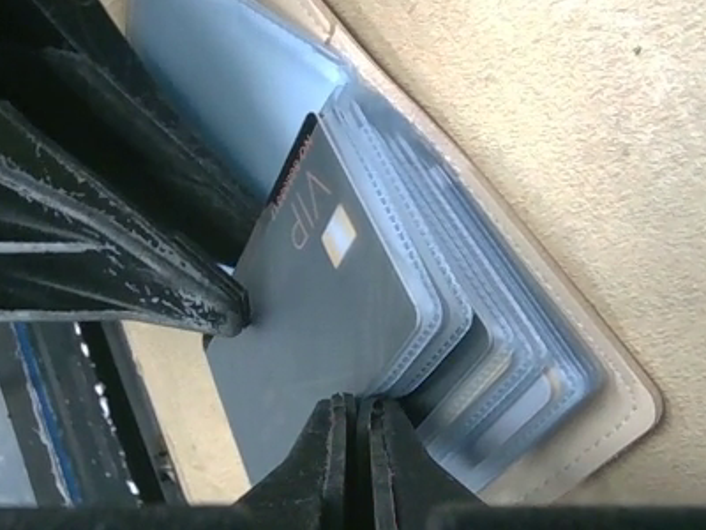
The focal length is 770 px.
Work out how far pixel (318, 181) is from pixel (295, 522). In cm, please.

8.5 centimeters

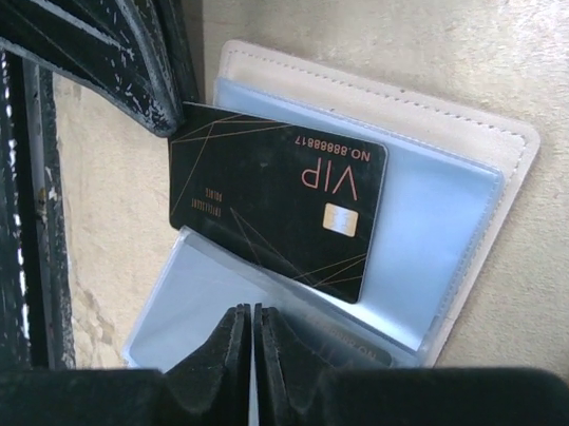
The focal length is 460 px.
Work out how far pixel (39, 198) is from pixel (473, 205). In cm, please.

21.2 centimeters

